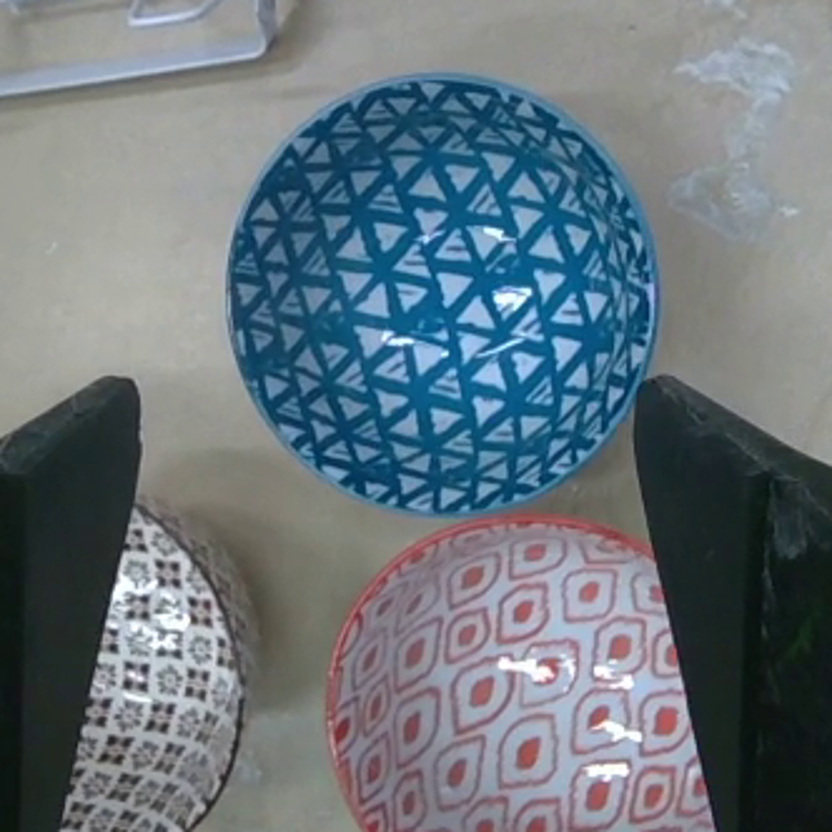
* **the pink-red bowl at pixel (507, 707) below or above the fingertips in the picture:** Below
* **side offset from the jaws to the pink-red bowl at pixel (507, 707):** 3.6 centimeters to the right
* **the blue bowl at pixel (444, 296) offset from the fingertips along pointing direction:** 11.0 centimeters
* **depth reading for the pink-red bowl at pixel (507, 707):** 30.0 centimeters
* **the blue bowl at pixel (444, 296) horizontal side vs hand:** Right
